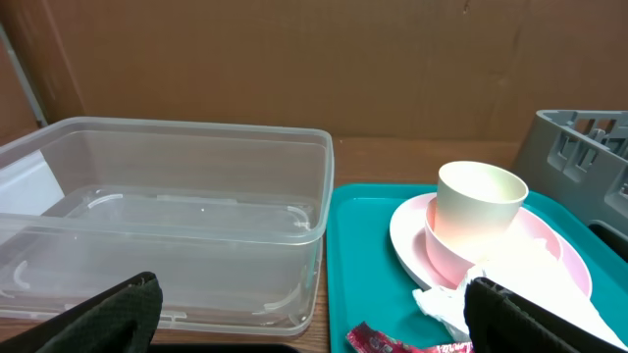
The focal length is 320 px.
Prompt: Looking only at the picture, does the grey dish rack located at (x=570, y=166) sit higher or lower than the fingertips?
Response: Higher.

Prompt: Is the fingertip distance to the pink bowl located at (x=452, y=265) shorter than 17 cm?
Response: No.

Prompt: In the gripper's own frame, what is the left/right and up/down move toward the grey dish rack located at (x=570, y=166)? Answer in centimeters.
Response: Right 32.3 cm and down 9.0 cm.

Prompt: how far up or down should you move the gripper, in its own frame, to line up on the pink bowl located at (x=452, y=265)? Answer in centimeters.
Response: Down 11.7 cm.

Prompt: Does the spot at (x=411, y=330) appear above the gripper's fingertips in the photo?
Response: No.

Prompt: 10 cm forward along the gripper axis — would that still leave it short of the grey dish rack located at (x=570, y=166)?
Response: Yes.

